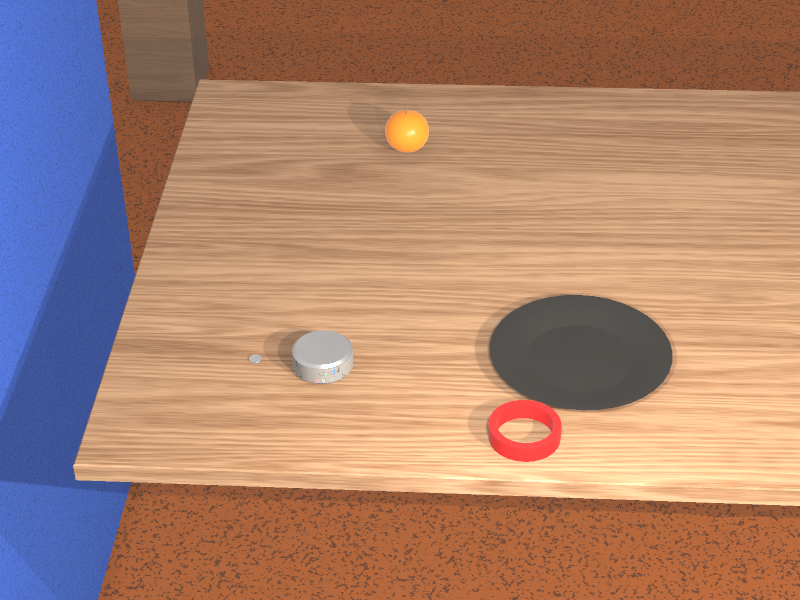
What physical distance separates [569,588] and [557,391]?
895 millimetres

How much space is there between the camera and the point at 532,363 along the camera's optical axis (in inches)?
90.47

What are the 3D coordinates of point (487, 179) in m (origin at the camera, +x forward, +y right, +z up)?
(2.683, 0.144, 0.199)

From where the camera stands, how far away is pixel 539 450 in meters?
2.135

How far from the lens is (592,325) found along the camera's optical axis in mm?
2364

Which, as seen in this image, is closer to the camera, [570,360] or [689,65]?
[570,360]

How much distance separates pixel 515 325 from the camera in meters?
2.352

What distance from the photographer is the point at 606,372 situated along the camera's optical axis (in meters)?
2.280

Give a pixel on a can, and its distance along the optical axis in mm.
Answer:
(322, 357), 2267 mm

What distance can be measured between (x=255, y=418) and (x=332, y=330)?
8.47 inches

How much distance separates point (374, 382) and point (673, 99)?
924 mm

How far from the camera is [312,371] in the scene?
7.410 feet

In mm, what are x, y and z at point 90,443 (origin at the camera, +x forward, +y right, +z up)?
(2184, -415, -193)

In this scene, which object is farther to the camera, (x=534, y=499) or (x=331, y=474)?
(x=534, y=499)

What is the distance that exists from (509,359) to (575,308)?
0.154 metres

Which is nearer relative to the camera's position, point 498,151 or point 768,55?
point 498,151

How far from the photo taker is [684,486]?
210.4 centimetres

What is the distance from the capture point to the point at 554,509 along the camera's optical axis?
319.7 cm
